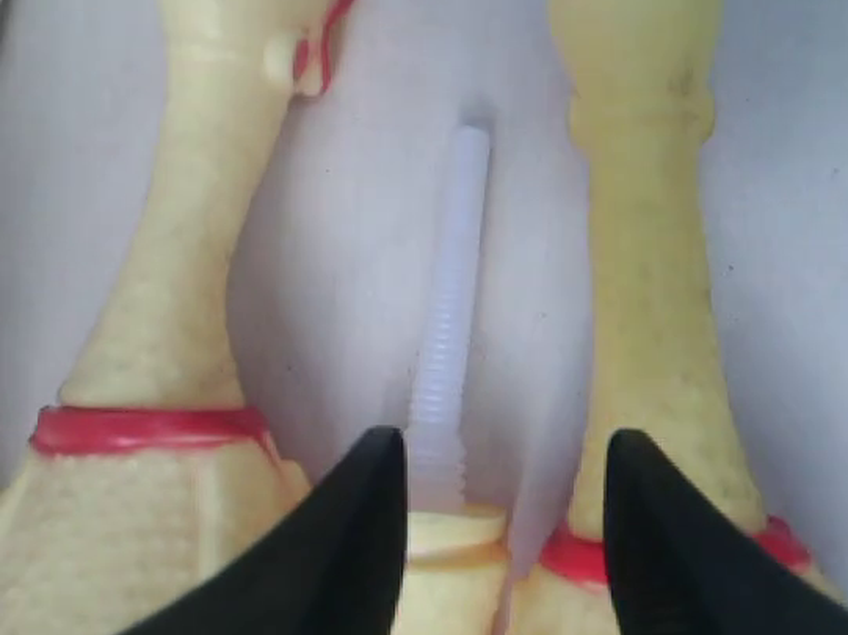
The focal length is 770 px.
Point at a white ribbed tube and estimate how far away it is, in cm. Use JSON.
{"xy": [436, 457], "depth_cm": 19.7}
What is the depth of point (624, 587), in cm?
10.3
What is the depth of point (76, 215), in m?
0.23
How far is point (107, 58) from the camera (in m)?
0.24
